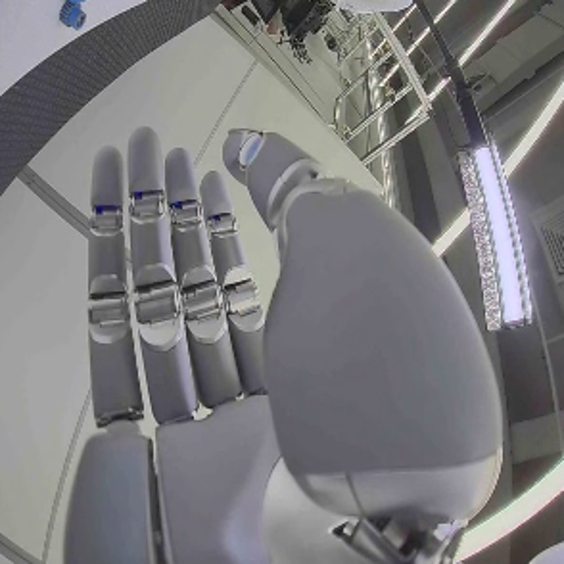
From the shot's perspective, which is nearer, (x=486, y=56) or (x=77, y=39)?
(x=77, y=39)

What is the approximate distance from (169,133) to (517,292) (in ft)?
4.452

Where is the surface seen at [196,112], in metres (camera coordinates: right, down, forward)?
(-0.425, -0.655, 1.124)

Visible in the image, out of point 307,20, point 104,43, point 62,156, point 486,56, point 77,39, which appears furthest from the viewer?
point 486,56

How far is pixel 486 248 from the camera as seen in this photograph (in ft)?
1.668

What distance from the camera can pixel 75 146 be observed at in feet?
2.767

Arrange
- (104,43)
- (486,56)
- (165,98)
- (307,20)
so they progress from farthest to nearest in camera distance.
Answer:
(486,56), (307,20), (165,98), (104,43)

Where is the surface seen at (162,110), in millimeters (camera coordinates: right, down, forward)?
(-567, -625, 1030)

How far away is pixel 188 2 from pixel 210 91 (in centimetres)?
82.8

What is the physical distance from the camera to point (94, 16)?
184mm

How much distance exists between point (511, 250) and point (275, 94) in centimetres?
120.9

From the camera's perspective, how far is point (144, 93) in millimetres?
968

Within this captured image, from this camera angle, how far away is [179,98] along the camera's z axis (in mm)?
1064

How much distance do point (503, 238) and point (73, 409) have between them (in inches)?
66.09

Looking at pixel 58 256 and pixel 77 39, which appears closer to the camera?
pixel 77 39

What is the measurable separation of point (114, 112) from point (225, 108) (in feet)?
1.810

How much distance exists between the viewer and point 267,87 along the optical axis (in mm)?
1212

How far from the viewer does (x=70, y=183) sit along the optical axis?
85.4 cm

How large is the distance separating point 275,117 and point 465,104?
3.117 feet

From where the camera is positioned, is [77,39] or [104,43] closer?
[77,39]

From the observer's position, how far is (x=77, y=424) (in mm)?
982

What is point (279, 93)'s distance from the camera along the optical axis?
1.228 metres

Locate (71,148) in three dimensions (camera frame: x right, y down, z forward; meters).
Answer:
(-0.899, -0.420, 0.834)
